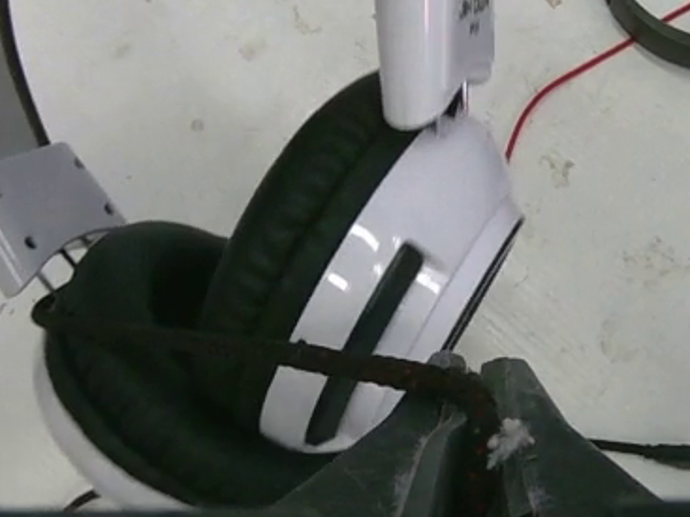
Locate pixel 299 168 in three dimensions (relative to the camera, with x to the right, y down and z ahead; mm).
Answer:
(-9, -20, 191)

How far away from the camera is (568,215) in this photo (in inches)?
16.01

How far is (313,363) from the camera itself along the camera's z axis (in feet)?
0.57

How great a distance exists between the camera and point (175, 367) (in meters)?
0.23

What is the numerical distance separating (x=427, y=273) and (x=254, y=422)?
6.0cm

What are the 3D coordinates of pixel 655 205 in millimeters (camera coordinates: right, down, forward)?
(160, -27, 402)

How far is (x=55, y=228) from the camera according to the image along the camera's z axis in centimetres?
25.1

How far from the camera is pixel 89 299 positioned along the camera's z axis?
23.7 cm

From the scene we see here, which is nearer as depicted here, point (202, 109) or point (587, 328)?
point (587, 328)

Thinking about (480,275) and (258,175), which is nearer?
(480,275)

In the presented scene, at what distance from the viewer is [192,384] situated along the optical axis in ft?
0.73

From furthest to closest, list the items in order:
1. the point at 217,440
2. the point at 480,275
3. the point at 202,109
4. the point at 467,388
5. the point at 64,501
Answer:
the point at 202,109 > the point at 64,501 > the point at 217,440 > the point at 480,275 > the point at 467,388

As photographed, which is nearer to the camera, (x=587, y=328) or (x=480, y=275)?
(x=480, y=275)

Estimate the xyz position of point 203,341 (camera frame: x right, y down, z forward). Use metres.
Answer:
(-0.032, 0.020, 0.202)

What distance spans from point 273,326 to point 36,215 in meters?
0.10

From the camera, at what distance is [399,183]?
18.5cm

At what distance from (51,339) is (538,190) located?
25.6 cm

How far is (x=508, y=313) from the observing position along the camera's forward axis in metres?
0.40

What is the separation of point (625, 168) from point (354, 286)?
269 millimetres

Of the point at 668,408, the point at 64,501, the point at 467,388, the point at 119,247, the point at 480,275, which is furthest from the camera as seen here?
the point at 64,501

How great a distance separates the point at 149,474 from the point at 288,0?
0.30 metres

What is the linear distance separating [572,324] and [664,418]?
0.212 ft

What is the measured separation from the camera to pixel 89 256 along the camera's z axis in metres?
0.25
